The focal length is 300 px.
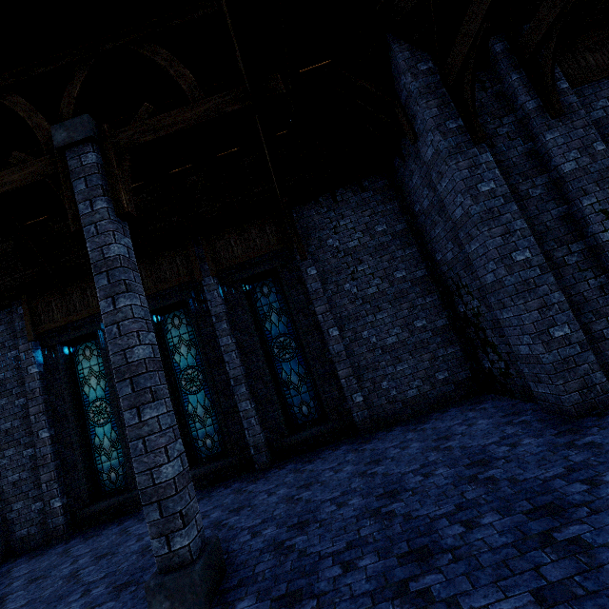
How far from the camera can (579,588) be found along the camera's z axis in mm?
2420

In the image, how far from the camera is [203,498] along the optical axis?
783 cm

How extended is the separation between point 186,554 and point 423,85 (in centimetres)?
905

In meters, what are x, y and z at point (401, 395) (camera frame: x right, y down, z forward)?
(2.70, 2.54, 8.50)

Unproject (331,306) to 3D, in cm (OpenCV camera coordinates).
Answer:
(81, 7, 904)

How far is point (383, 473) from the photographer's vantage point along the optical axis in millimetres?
5641

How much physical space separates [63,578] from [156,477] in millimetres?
4650

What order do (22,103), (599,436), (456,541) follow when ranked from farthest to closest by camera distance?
(22,103) > (599,436) > (456,541)

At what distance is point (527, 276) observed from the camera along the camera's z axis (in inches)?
220

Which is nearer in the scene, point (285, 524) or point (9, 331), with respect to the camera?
point (285, 524)

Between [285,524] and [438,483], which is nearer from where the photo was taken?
[438,483]

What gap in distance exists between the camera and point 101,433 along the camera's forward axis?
930 centimetres

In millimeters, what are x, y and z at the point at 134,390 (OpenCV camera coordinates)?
(-2334, 1183, 4184)

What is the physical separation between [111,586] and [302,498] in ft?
11.0

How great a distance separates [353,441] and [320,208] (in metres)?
6.87

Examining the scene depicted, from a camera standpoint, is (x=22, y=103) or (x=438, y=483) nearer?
(x=438, y=483)

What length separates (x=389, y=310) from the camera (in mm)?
8906

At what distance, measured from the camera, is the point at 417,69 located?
21.1ft

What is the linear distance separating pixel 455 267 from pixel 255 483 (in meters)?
7.39

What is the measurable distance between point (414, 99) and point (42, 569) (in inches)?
518

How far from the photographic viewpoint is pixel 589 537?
284 cm

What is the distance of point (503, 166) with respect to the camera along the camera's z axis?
247 inches

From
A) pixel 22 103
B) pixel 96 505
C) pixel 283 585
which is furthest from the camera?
pixel 96 505
